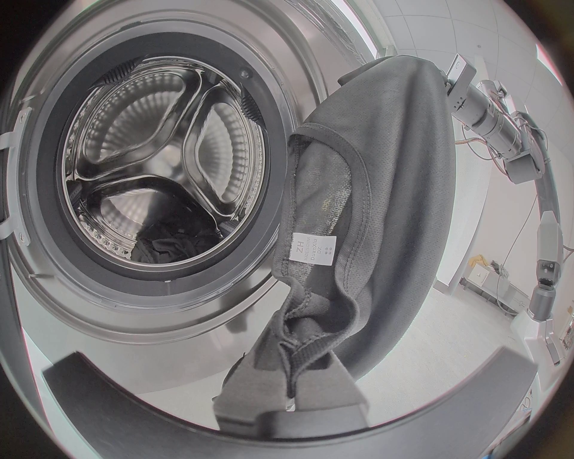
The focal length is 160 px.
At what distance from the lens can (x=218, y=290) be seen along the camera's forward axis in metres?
0.198

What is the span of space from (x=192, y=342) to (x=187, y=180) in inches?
14.42

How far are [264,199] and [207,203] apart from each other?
26.0 centimetres

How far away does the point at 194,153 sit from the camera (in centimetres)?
33.2

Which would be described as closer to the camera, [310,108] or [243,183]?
[310,108]

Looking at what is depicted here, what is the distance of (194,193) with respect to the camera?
1.258 feet

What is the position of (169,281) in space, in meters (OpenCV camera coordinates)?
(-0.174, 0.079, 0.190)

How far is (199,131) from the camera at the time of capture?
0.319 m

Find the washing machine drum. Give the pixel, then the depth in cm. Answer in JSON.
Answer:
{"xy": [162, 148], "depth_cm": 27.5}

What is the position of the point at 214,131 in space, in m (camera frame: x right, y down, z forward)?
(-0.197, -0.266, 0.358)

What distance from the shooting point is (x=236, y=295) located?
225mm

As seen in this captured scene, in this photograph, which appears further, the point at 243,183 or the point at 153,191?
the point at 243,183

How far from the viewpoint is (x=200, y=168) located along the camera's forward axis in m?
0.360

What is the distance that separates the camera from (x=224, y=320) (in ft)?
0.728

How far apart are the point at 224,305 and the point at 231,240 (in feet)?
0.360

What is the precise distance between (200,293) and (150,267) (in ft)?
0.318

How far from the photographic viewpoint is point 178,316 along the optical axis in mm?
168

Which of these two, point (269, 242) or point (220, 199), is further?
point (220, 199)
